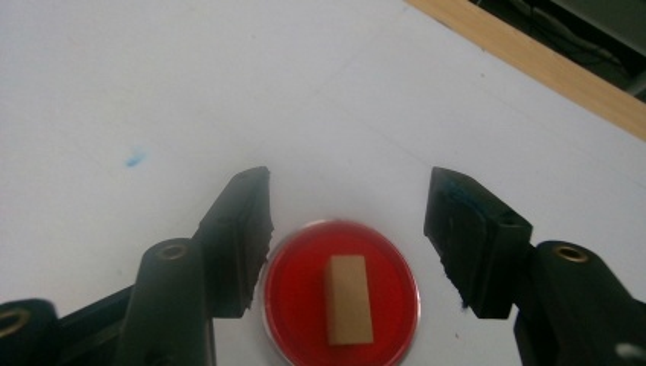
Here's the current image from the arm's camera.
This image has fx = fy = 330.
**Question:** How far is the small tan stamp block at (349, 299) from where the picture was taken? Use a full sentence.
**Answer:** The z-distance from the camera to the small tan stamp block at (349, 299) is 0.135 m.

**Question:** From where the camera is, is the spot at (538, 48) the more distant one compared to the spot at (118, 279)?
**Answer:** yes

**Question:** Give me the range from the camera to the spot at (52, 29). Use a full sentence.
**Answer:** The image puts the spot at (52, 29) at a depth of 0.220 m.

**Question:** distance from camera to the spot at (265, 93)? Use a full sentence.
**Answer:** In this image, the depth of the spot at (265, 93) is roughly 0.228 m.

